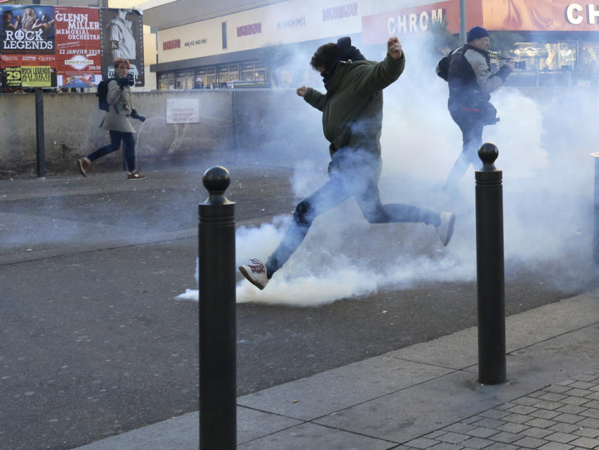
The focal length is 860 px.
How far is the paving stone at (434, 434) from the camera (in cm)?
300.0
